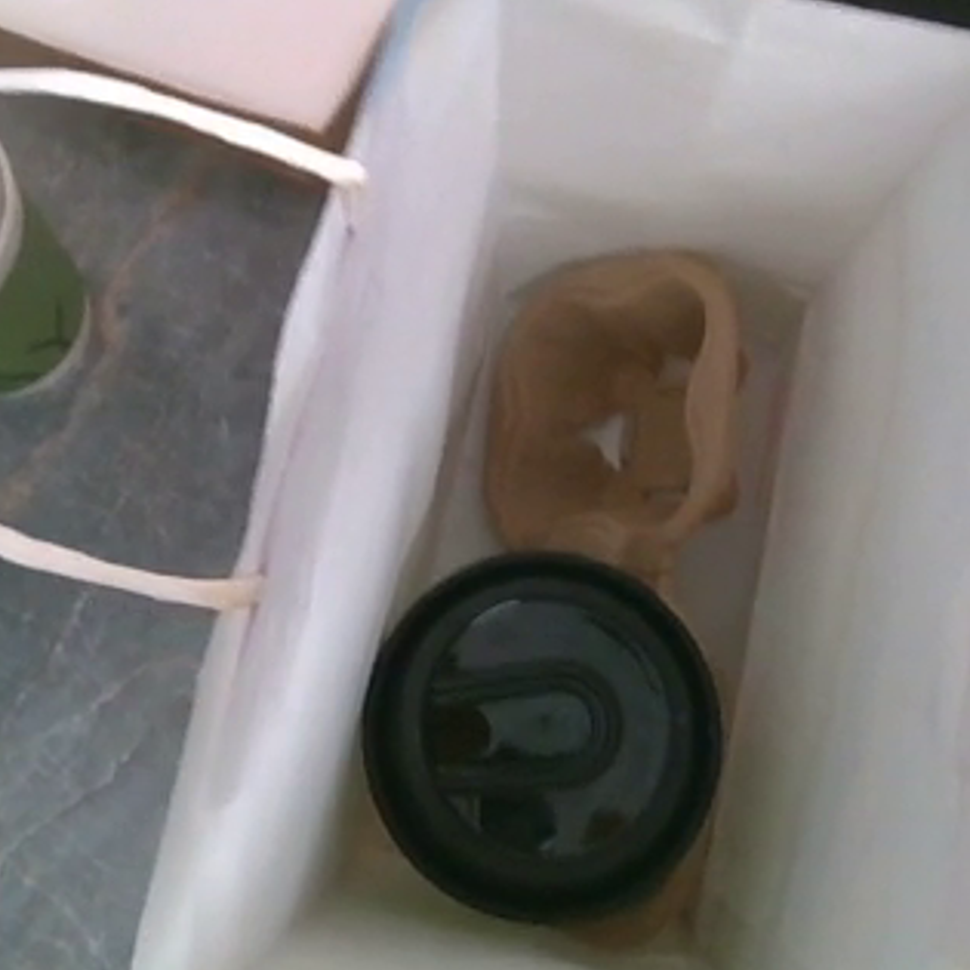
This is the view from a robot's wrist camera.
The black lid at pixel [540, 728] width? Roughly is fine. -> My estimate is 9 cm.
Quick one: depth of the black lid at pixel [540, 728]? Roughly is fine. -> Looks like 29 cm.
